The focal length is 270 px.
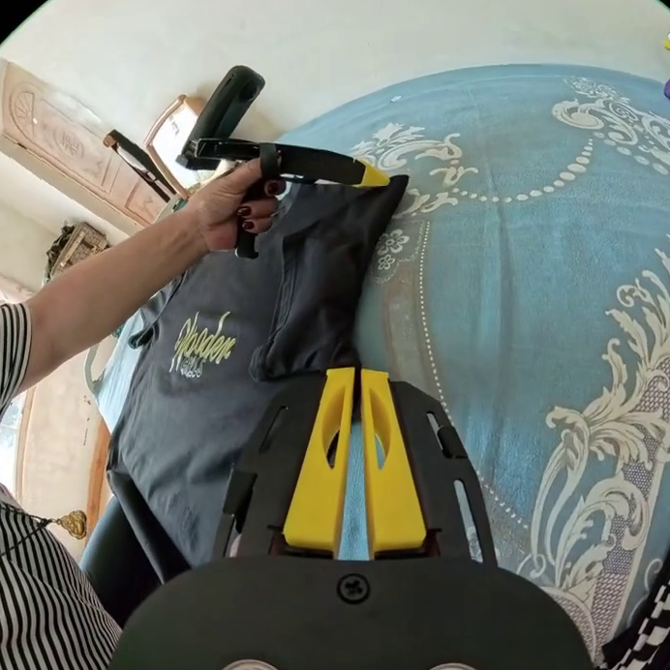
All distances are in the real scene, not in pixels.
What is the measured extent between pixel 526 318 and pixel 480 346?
0.132ft

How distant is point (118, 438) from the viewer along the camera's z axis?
1.646ft

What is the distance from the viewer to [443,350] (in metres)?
0.189

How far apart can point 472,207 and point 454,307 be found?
122 mm

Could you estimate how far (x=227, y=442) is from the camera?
26.3 cm

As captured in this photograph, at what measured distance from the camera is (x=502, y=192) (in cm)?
22.9

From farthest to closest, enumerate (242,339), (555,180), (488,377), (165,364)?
(165,364) → (242,339) → (555,180) → (488,377)

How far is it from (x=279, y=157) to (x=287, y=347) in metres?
0.184

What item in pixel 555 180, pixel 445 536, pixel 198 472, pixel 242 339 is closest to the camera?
pixel 445 536

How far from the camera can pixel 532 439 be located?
0.128 metres

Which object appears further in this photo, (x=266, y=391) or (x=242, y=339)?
(x=242, y=339)

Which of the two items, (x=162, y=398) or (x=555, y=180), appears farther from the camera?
(x=162, y=398)

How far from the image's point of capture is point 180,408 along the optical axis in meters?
0.363

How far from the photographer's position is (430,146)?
13.06 inches

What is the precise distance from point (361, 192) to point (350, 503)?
348mm

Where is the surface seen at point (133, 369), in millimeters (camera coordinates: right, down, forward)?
(-544, 69, 615)

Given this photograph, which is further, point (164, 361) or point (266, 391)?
point (164, 361)

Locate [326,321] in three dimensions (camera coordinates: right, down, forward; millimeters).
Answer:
(-7, -12, 239)

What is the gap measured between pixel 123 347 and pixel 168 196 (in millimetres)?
912

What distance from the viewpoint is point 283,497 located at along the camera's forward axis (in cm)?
6.2

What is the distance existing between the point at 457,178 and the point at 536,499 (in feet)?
1.052

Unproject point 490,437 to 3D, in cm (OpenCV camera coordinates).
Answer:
(9.7, 6.1, 14.3)

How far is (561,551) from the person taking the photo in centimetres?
8.5
